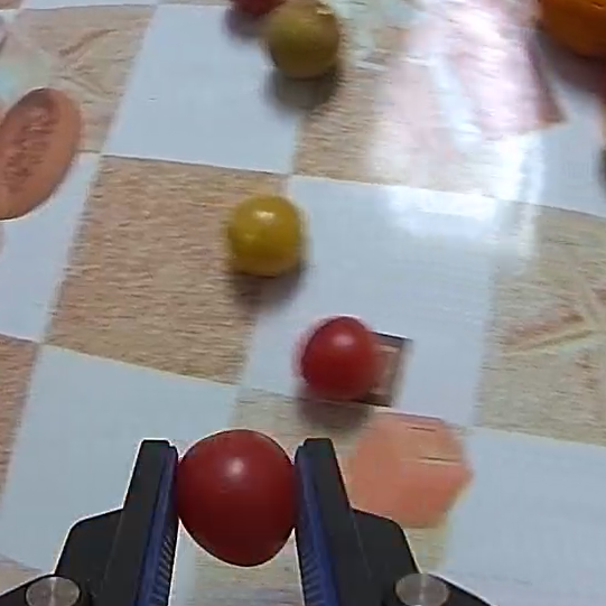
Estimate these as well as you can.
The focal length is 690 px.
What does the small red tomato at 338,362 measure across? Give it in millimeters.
20 mm
